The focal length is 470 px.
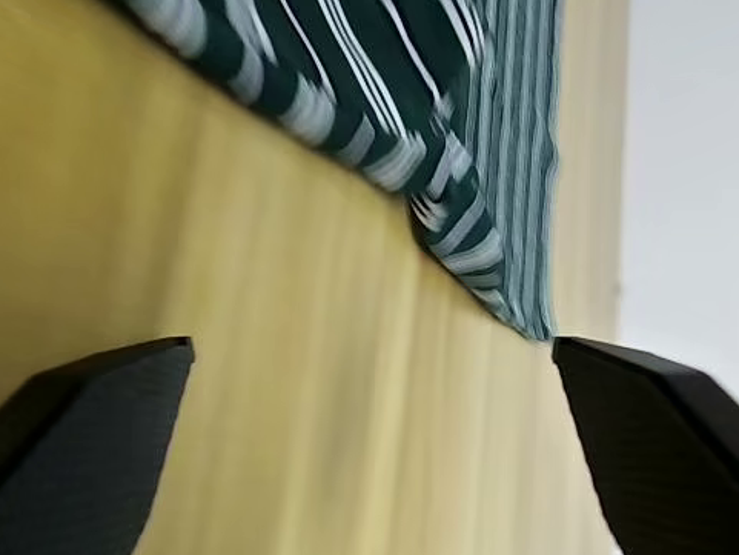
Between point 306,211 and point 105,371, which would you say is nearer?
point 105,371

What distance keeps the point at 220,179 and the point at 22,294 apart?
5.7 cm

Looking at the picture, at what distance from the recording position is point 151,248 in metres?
0.117

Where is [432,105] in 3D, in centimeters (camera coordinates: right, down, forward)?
(2.6, -7.0, 19.5)

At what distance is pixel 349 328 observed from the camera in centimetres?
17.8

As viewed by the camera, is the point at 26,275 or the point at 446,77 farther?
the point at 446,77

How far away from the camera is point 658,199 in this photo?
0.647 m

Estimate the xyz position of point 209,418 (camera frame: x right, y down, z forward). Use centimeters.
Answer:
(-4.4, 3.9, 12.6)

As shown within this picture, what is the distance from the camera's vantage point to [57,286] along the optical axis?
10.1 cm

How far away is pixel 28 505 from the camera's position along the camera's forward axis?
0.055 meters

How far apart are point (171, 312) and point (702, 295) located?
654 millimetres

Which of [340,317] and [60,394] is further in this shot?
[340,317]

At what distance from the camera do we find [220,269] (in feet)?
0.434

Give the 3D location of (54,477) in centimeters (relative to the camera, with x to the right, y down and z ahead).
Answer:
(-4.0, 2.5, 5.8)

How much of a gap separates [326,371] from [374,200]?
7.3 centimetres

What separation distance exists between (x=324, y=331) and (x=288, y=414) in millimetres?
32

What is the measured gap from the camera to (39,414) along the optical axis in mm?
60

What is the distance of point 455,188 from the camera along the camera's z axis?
20.8 centimetres

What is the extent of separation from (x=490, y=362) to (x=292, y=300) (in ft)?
0.547

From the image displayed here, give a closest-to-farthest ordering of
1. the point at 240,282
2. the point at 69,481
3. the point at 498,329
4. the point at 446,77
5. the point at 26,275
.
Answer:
the point at 69,481
the point at 26,275
the point at 240,282
the point at 446,77
the point at 498,329

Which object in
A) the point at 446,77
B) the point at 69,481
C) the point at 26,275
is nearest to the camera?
the point at 69,481

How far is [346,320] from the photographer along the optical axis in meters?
0.177

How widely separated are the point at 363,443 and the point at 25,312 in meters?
0.123
